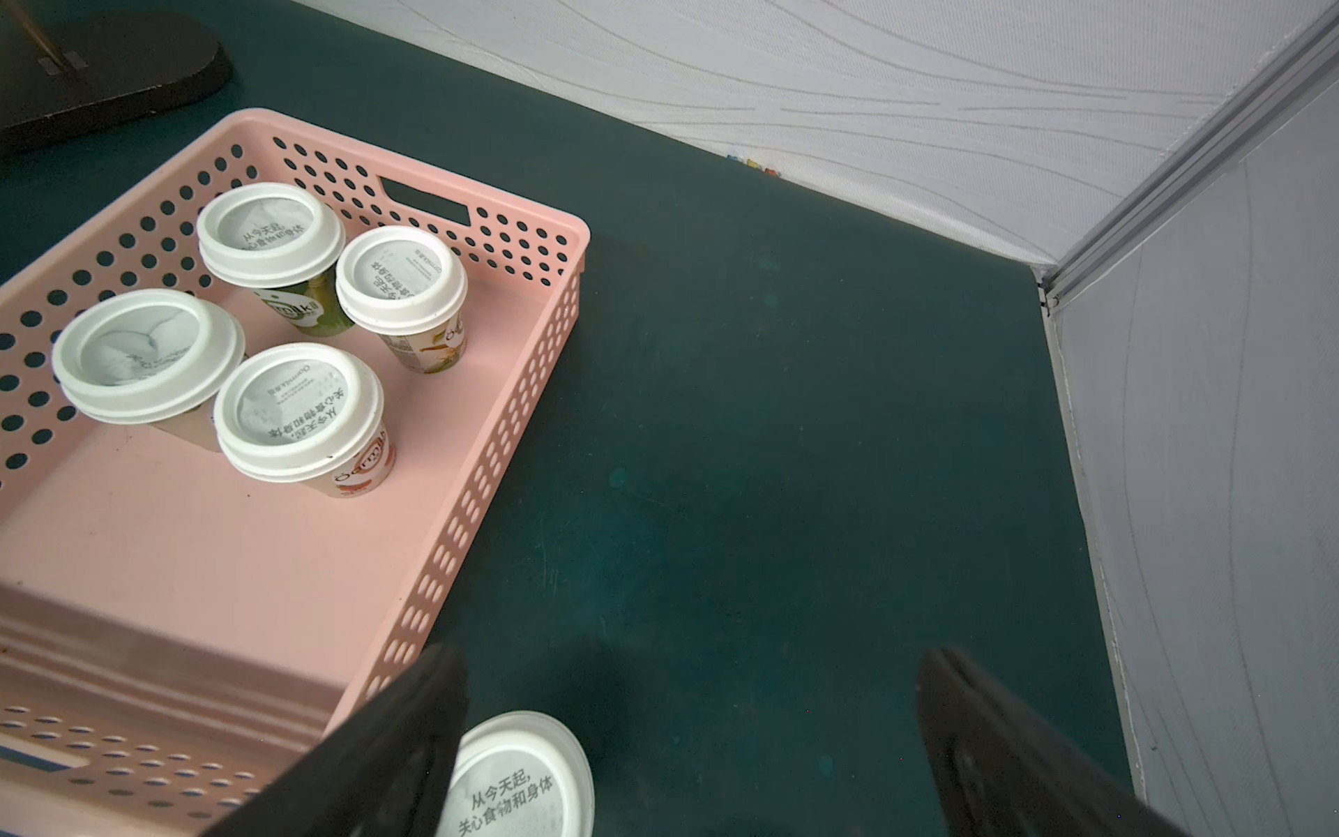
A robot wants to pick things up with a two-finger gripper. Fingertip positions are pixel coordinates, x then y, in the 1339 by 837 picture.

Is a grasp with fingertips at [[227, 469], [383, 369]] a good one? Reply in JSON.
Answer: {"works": true}

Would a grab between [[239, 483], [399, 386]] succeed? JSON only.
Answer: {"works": true}

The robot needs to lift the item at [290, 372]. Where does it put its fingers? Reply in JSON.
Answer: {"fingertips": [[241, 489], [396, 382]]}

